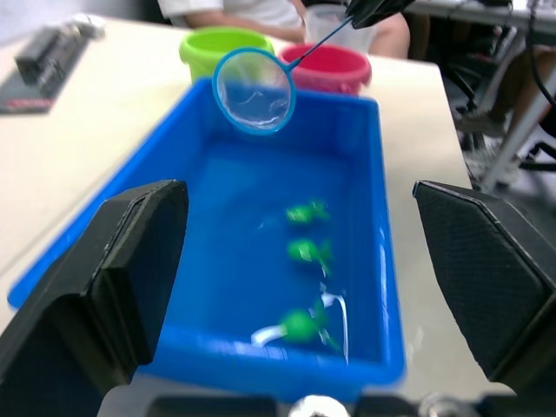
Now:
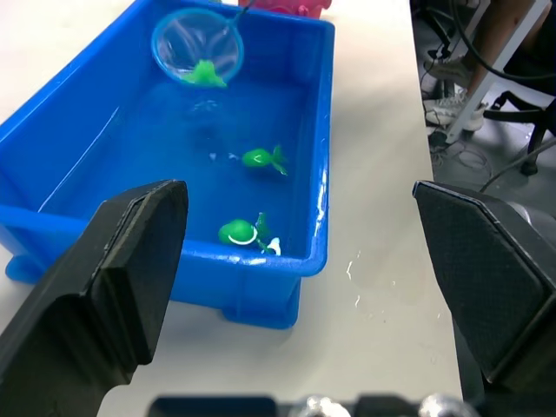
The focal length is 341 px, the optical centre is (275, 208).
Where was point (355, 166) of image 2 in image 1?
[406, 237]
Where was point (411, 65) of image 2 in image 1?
[449, 130]
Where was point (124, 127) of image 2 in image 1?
hidden
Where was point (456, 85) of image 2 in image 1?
[486, 137]
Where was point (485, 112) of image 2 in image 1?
[521, 164]
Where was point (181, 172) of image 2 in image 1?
[235, 249]
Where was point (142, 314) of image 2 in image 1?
on the gripper
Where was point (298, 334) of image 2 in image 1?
out of view
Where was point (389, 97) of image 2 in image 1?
[431, 163]
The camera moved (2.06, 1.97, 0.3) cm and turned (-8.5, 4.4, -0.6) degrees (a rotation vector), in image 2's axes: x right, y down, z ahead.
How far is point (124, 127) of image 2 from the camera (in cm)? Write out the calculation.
In image 1: hidden, so can't triangulate
Depth: about 27.8 cm
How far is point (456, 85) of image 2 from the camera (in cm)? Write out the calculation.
In image 1: (486, 137)
Lens distortion: small
Corrected for the turn = (486, 137) rotated by (8.5, -4.4, 0.6) degrees = (460, 89)
Shift in x = 460 - 456 = 4 px, too small to triangulate
Depth: about 146.3 cm
